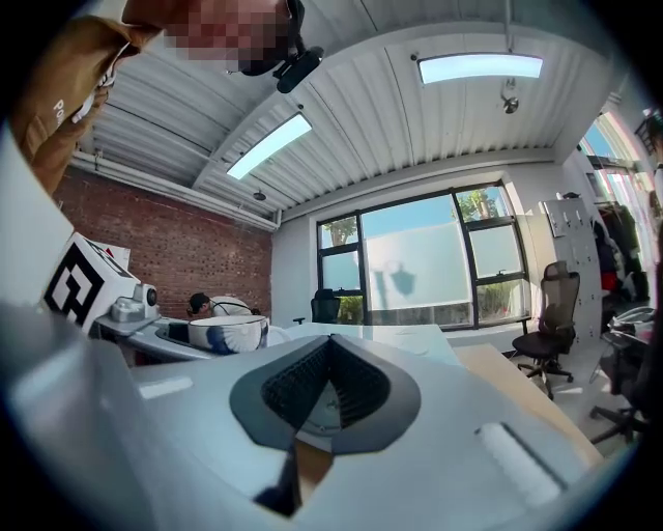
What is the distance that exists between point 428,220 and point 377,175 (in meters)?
1.141

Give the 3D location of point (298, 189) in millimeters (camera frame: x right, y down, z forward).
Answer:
(-610, -1320, 2684)

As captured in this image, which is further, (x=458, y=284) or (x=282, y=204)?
(x=282, y=204)

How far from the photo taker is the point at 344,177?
2488 millimetres

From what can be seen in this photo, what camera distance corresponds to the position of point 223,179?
6.803ft

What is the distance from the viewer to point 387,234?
263.0 cm

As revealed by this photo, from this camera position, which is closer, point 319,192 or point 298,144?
point 298,144

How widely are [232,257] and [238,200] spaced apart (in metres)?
1.109

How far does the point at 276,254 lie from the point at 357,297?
79.71 inches

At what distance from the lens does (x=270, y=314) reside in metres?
3.269

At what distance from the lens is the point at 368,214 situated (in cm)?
285.8

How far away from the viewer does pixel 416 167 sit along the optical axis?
2.104 m

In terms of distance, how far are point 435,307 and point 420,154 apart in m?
2.354

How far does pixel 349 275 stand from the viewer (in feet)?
9.421

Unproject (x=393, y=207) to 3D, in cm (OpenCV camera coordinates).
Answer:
(110.4, -96.8, 264.8)

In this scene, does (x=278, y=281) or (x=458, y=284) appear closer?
(x=458, y=284)

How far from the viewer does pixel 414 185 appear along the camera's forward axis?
7.268 ft
